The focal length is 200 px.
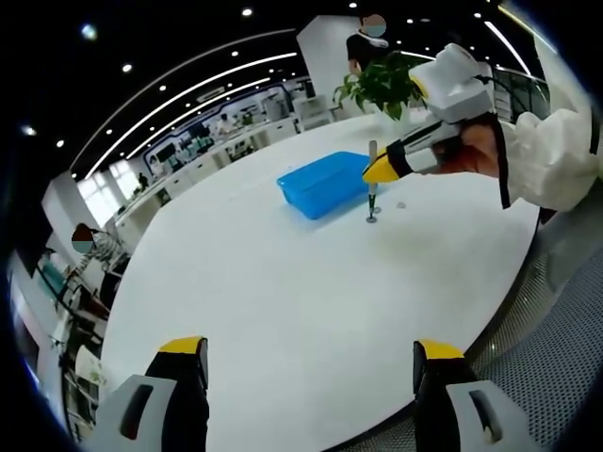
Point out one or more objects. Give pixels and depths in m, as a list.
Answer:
- tweezers [372,201]: 0.262 m
- small washer [402,203]: 0.298 m

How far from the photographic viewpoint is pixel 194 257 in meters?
0.361

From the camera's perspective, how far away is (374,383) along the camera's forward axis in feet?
0.440

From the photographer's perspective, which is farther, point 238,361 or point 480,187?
point 480,187

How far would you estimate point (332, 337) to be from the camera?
17.9 cm

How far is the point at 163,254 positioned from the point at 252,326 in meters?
0.401

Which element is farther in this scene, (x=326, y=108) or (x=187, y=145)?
(x=187, y=145)

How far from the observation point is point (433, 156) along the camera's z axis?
0.507 ft

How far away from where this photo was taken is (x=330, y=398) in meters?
0.134

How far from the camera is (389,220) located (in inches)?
10.92

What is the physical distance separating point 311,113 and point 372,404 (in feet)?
10.030

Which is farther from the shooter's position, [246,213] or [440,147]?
[246,213]

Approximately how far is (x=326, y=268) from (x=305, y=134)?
3.091ft

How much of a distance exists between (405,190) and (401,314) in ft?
0.777

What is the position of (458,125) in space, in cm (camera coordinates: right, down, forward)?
(13.7, -11.2, 12.6)

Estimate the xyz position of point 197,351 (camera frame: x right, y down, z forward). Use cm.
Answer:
(-5.7, 5.3, 7.6)

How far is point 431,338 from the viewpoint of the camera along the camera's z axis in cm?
14.6

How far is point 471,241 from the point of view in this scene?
202 mm
